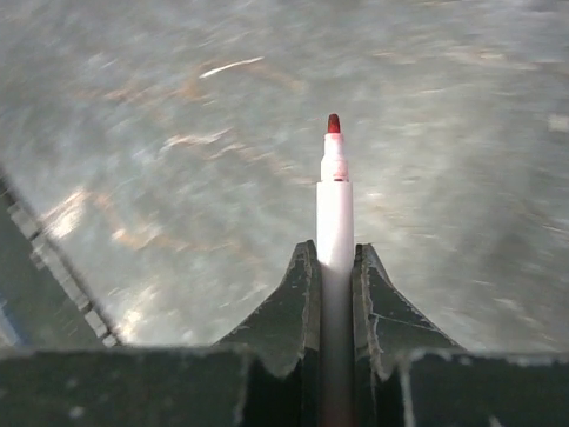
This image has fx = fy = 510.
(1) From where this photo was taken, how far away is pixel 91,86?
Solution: Approximately 0.31 metres.
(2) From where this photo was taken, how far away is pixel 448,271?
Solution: Approximately 0.20 metres.
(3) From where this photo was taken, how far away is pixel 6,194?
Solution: Approximately 0.36 metres.
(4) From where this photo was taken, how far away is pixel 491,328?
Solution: Approximately 0.19 metres.
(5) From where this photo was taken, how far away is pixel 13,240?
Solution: Approximately 0.35 metres.
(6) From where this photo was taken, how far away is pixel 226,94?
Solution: Approximately 0.26 metres.
